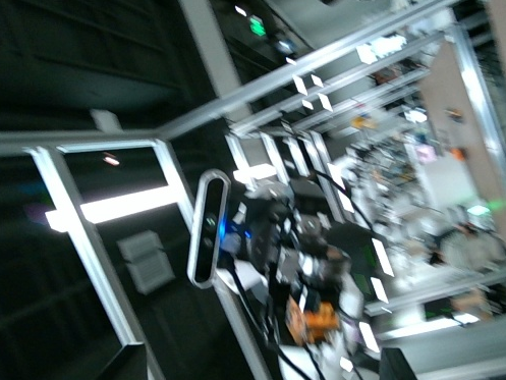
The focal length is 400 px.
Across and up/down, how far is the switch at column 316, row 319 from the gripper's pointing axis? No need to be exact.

3 centimetres right, 7 centimetres down

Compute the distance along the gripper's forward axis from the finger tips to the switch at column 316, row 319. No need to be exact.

20 centimetres

